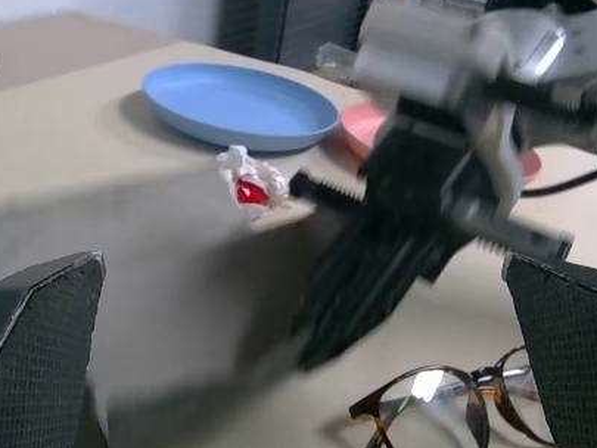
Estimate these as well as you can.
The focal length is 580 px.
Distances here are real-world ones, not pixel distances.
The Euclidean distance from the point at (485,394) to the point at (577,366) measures 218 mm.
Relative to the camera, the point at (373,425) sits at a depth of 261 mm.
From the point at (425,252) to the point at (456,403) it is 93 mm.
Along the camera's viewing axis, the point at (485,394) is 286 mm out.
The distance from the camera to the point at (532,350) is 97 mm.
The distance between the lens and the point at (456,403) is 284 mm.
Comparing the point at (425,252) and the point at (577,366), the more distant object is the point at (425,252).
